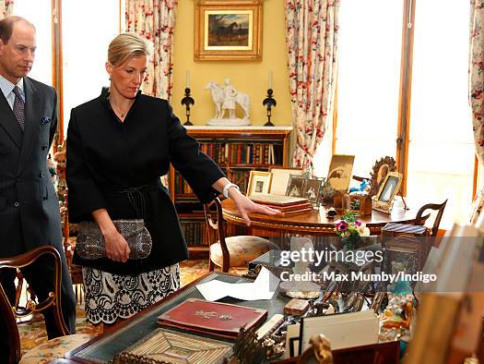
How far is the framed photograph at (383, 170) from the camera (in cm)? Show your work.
Edge pixels: (394, 159), (368, 192)
Physical size ≈ 30.3 cm
Apparent size = √((394 − 368)² + (192 − 159)²) = 42 px
Focal length ≈ 570 px
Distance = focal length × physical size ÷ apparent size = 570 × 30.3 ÷ 42 = 411.2 cm
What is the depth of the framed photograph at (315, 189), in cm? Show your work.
Edge pixels: (317, 177), (314, 206)
Physical size ≈ 20.9 cm
Apparent size = √((317 − 314)² + (206 − 177)²) = 29 px
Distance = focal length × physical size ÷ apparent size = 570 × 20.9 ÷ 29 = 410.8 cm
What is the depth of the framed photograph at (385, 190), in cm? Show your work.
Edge pixels: (393, 171), (380, 211)
Physical size ≈ 29.3 cm
Apparent size = √((393 − 380)² + (211 − 171)²) = 42 px
Distance = focal length × physical size ÷ apparent size = 570 × 29.3 ÷ 42 = 397.6 cm
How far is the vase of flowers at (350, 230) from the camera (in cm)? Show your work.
Edge pixels: (342, 214), (361, 246)
Physical size ≈ 14.0 cm
Apparent size = √((361 − 342)² + (246 − 214)²) = 37 px
Distance = focal length × physical size ÷ apparent size = 570 × 14.0 ÷ 37 = 215.7 cm
